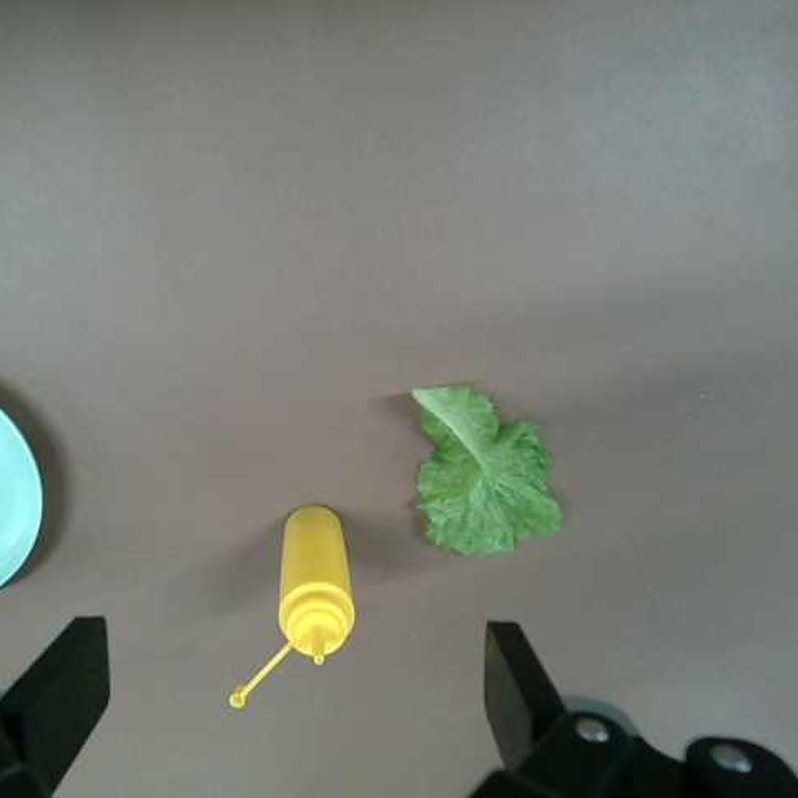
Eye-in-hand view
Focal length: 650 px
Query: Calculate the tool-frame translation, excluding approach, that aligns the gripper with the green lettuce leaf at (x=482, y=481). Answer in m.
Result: Aligning the claw with the green lettuce leaf at (x=482, y=481) in the tool frame takes 0.125 meters to the right and 0.045 meters down.
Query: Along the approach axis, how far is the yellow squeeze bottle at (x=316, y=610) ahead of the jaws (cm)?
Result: The yellow squeeze bottle at (x=316, y=610) is 21.6 centimeters ahead.
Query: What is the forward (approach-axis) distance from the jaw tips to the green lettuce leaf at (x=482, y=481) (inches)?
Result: About 13.7 inches along the axis.
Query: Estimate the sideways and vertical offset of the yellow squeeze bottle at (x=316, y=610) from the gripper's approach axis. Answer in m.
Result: Aligning the claw with the yellow squeeze bottle at (x=316, y=610) in the gripper's own frame takes 0.004 meters to the left and 0.092 meters down.
